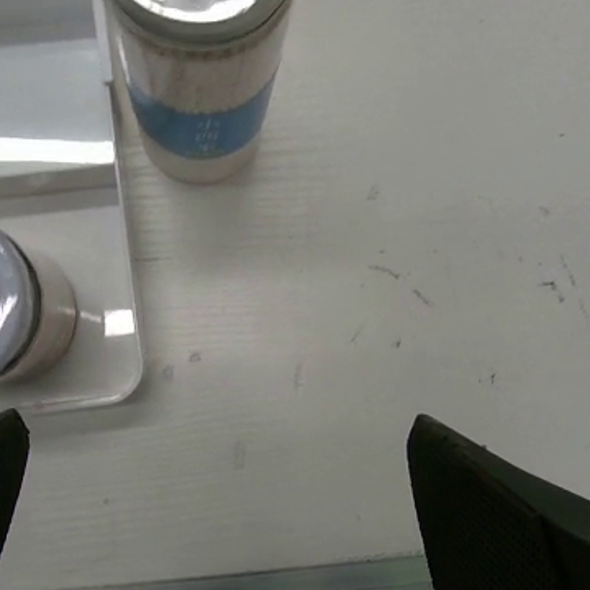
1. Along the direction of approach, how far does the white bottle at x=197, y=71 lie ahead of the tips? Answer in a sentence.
In the gripper's forward direction, the gap from the tips to the white bottle at x=197, y=71 measures 4.2 inches.
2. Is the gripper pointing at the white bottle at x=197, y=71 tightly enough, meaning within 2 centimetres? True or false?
False
